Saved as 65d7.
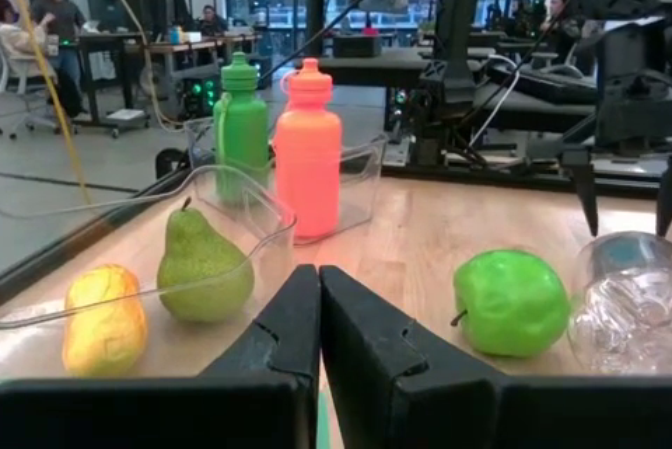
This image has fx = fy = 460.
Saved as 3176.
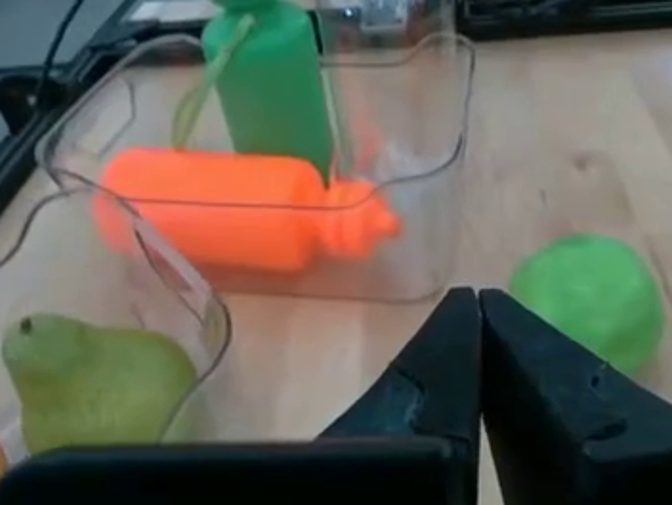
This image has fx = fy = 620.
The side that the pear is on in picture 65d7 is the left.
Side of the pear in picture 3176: left.
